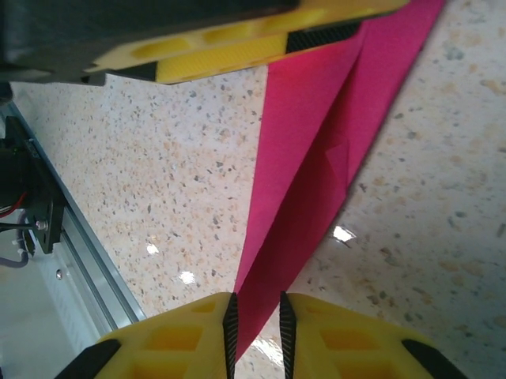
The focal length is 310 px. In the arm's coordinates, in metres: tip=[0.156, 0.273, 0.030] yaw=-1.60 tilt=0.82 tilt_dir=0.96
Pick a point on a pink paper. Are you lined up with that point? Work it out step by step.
Pink paper: pixel (329, 96)
Going straight down, the gripper lands at: (301, 287)
Gap right in the image: about 0.012 m
Gap up in the image: about 0.064 m
Image right, in the arm's axes = (cos(yaw), sin(yaw)) = (cos(-1.60), sin(-1.60)) = (-0.029, -1.000)
Image up, in the arm's axes = (-sin(yaw), cos(yaw)) = (1.000, -0.029)
Move = gap right * image right + gap up * image up = 0.012 * (-0.029, -1.000) + 0.064 * (1.000, -0.029) = (0.064, -0.014) m
Target = tip + move = (0.156, 0.273) + (0.064, -0.014) = (0.220, 0.259) m
Distance to move = sqrt(0.064^2 + (-0.014)^2) = 0.066 m
Lined up (within 0.02 m)? 0.066 >= 0.02, so no
